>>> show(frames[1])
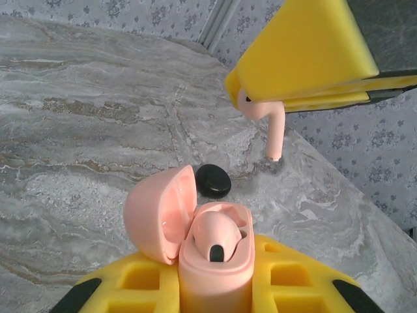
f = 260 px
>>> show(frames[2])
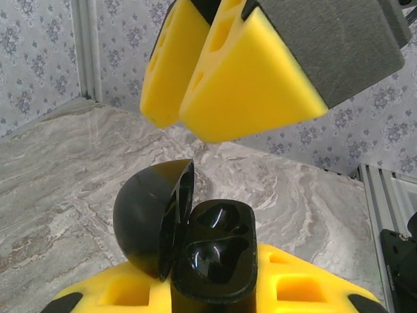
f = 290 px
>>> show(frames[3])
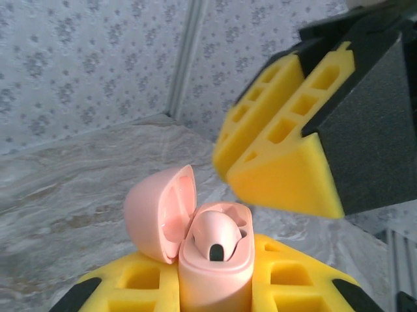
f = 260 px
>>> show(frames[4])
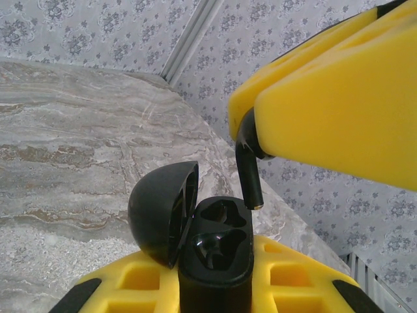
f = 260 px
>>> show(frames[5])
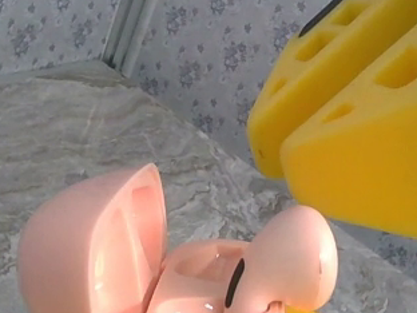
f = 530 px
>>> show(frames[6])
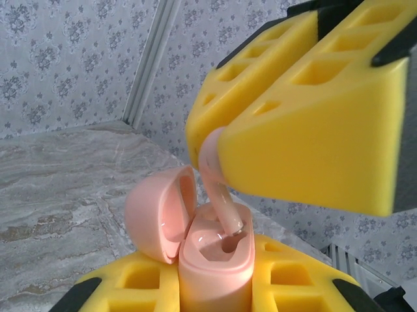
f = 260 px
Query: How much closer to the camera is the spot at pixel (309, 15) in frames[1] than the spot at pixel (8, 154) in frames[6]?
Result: 40.5 cm
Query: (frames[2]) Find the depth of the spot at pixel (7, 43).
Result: 55.7 cm
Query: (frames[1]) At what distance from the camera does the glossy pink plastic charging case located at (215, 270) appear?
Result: 5.9 cm
